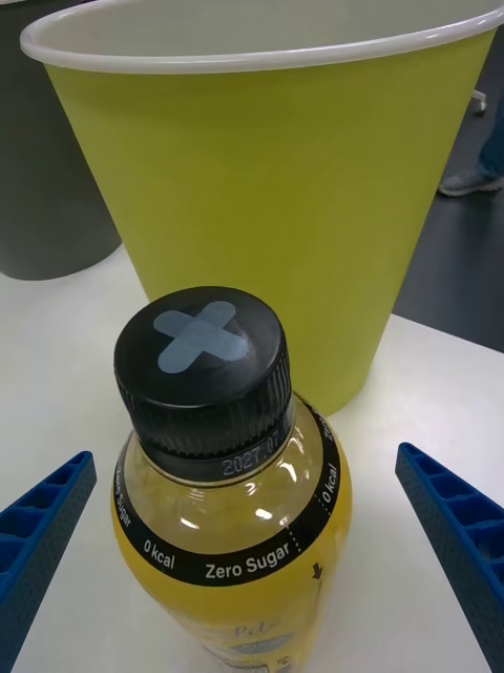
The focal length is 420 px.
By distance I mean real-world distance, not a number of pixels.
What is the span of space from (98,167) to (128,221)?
0.085 feet

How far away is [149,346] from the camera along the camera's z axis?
2.78 inches

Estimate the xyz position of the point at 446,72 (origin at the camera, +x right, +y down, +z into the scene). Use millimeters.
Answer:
(64, -87, 132)

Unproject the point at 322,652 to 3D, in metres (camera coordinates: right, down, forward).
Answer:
(0.037, 0.154, 0.201)

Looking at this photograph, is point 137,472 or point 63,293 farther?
point 63,293

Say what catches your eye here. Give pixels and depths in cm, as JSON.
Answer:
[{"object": "bottle", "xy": [225, 472], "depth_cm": 7.5}]

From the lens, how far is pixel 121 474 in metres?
0.097

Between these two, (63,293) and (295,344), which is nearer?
(295,344)

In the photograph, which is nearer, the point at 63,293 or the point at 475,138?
the point at 63,293

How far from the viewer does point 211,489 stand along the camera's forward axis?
0.080 metres

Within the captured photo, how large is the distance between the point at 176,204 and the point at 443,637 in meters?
0.240

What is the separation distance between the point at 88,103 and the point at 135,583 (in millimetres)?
236

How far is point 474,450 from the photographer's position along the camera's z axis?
271 millimetres

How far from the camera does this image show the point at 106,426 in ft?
1.001

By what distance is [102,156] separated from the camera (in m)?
0.168

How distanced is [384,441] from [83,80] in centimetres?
25.9

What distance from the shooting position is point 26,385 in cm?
33.8

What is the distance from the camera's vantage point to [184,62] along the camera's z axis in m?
0.115
